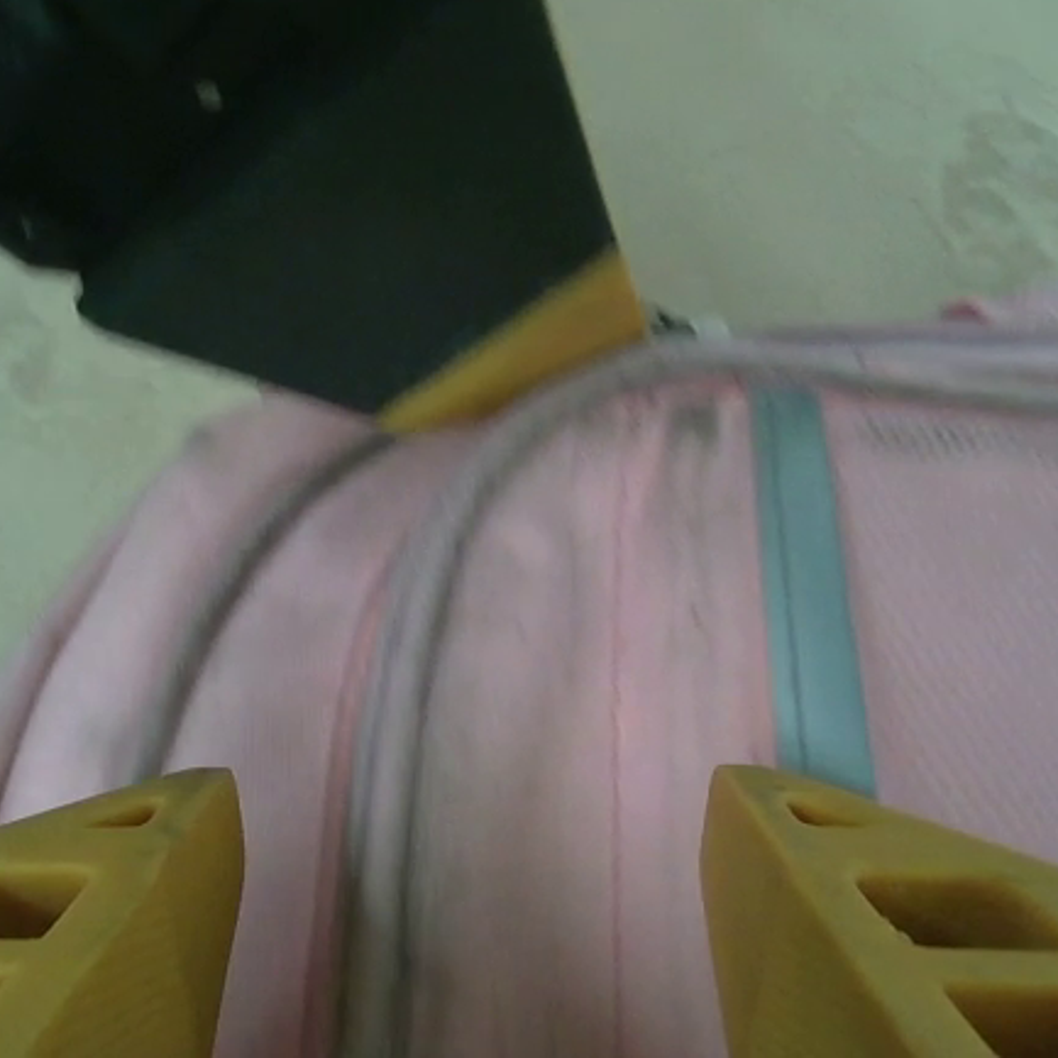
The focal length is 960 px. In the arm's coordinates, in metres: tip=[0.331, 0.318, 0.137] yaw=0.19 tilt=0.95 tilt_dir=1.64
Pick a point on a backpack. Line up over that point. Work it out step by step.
Backpack: pixel (621, 692)
Going straight down, the gripper lands at: (471, 845)
Error right in the image ≈ 0.019 m
Error up in the image ≈ 0.017 m
Image right, in the arm's axes = (cos(yaw), sin(yaw)) = (cos(0.19), sin(0.19)) = (0.982, 0.189)
Image up, in the arm's axes = (-sin(yaw), cos(yaw)) = (-0.189, 0.982)
Move = error right · image right + error up · image up = 0.019 · (0.982, 0.189) + 0.017 · (-0.189, 0.982) = (0.015, 0.020) m
New position = tip + move = (0.331, 0.318) + (0.015, 0.020) = (0.346, 0.338) m
Distance to move = √(0.015² + 0.020²) = 0.025 m
Already lined up (within 0.02 m)? 0.025 ≥ 0.02, so no
